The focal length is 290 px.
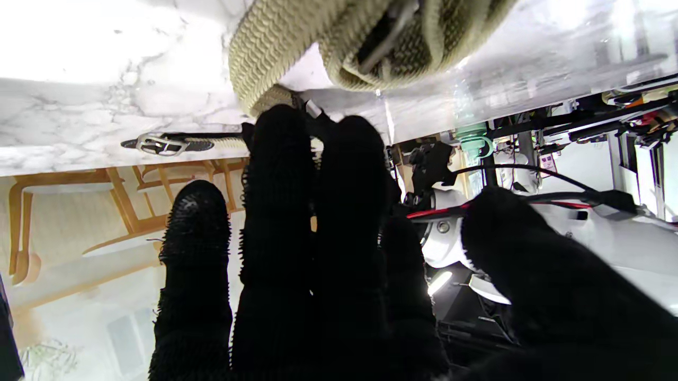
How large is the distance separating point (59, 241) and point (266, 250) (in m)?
0.575

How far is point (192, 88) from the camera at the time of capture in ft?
0.651

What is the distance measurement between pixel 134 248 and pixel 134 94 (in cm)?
46.8

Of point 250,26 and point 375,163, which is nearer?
point 375,163

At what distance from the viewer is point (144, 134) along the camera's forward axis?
11.28 inches

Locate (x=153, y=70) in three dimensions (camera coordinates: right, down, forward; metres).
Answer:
(-0.101, -0.070, 0.162)

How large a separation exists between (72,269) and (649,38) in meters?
0.818

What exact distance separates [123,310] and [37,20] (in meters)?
0.546

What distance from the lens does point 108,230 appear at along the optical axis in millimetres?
520

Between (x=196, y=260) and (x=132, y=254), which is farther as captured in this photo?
(x=132, y=254)

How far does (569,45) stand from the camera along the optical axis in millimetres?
262

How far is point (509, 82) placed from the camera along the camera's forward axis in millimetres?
371

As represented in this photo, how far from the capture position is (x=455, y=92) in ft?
1.227

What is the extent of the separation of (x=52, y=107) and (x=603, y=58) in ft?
1.743

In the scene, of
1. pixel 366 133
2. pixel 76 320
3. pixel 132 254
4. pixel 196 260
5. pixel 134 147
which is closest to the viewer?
pixel 366 133

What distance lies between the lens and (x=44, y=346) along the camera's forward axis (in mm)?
417

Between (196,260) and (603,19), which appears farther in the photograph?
(603,19)

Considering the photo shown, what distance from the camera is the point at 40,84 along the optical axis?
0.499ft

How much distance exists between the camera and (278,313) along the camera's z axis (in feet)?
0.239

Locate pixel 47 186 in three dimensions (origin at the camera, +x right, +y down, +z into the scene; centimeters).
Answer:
(-46.4, -1.3, 46.5)

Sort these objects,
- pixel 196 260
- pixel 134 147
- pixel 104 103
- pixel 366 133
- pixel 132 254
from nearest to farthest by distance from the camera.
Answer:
pixel 366 133 < pixel 196 260 < pixel 104 103 < pixel 134 147 < pixel 132 254

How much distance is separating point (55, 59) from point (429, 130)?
76.9cm

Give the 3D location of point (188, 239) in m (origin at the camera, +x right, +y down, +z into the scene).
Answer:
(-0.046, 0.015, 0.092)
